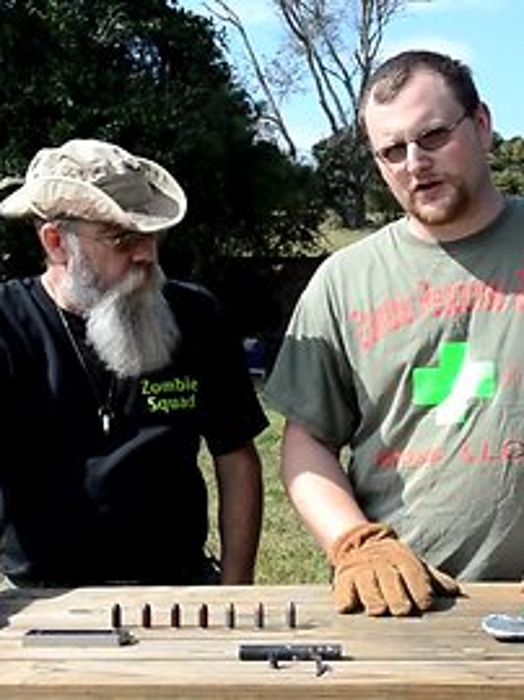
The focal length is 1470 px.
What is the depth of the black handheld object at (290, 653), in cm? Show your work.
Endpoints: (237, 652), (342, 652)
True size ≈ 16.9 cm
Size in pixels = 342 - 237 = 105 px
Depth = focal length · true size / size in pixels = 1470 · 16.9 / 105 = 236.6 cm
